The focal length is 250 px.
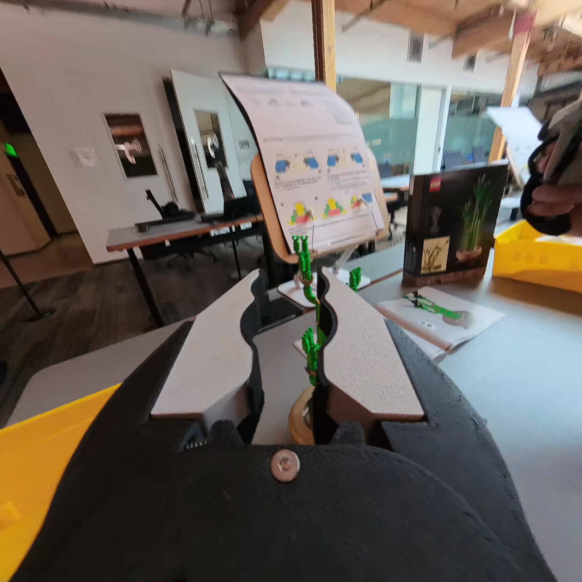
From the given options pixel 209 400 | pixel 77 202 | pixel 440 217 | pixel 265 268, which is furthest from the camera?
pixel 77 202

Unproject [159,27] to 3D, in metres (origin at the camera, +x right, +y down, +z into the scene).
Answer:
(-1.741, -3.485, 3.330)

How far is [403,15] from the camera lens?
446.6 cm

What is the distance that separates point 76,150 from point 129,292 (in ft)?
7.395

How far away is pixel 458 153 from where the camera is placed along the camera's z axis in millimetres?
4158

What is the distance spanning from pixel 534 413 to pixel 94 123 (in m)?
4.835

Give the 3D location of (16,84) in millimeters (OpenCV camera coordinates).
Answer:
(-3166, -2376, 2910)

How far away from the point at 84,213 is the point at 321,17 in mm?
3841

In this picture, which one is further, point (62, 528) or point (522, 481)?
point (522, 481)

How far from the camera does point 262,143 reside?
493mm

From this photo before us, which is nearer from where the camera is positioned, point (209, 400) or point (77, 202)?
point (209, 400)

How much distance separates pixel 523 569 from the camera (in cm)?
4.0

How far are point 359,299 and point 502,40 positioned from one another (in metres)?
7.696

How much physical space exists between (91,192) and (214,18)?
2.881 metres

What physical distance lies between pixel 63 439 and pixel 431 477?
361 millimetres

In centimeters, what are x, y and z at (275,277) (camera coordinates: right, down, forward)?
(-14.0, -11.8, 236.2)

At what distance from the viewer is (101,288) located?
2967mm

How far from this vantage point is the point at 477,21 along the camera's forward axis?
487.7 cm

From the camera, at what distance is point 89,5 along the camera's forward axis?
112.68 inches

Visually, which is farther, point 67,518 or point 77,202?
point 77,202

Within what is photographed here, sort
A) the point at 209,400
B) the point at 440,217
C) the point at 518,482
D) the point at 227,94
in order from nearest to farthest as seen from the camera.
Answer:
1. the point at 209,400
2. the point at 518,482
3. the point at 440,217
4. the point at 227,94

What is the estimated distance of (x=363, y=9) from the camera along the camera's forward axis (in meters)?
4.092

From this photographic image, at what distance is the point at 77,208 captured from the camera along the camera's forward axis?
3.522 meters
